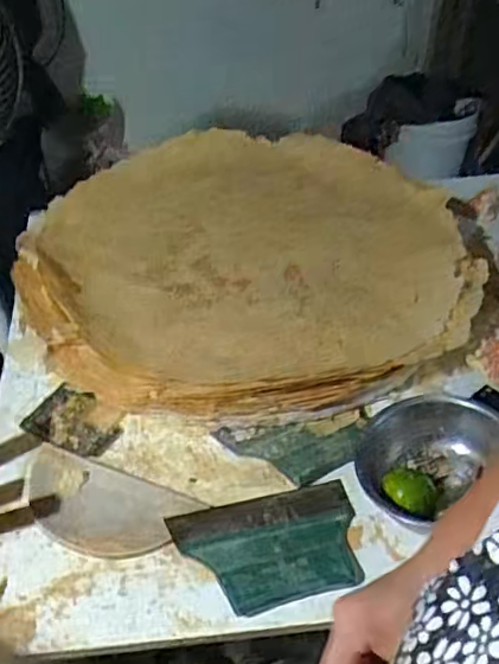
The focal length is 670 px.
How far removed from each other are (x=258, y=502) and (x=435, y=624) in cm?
47.1

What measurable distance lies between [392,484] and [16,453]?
427 mm

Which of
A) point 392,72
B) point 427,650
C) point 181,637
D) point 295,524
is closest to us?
point 427,650

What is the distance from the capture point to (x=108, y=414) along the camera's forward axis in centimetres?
81.2

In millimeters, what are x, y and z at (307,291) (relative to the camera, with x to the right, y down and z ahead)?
(80, -56, 933)

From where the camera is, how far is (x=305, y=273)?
3.148 ft

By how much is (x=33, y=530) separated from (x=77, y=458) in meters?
0.098

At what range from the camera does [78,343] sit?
0.838 m

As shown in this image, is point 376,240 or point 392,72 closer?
point 376,240

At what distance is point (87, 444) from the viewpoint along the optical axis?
0.779m

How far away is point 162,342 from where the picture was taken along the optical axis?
2.808 ft

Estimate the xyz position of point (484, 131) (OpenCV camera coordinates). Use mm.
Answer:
(764, -654, 2244)

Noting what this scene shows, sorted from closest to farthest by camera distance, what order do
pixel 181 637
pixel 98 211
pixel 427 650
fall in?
1. pixel 427 650
2. pixel 181 637
3. pixel 98 211

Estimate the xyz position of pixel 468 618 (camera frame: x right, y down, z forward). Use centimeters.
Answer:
(8.0, 10.4, 24.4)

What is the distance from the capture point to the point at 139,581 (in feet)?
2.141

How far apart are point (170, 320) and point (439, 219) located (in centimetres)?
45.5

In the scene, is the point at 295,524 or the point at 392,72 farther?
the point at 392,72

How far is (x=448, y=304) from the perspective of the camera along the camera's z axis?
2.903ft

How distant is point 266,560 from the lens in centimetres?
66.0

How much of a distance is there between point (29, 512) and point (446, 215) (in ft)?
2.416

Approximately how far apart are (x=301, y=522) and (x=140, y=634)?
19.8 cm

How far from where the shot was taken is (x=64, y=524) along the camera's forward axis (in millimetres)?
696

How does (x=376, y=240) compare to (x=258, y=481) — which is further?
(x=376, y=240)
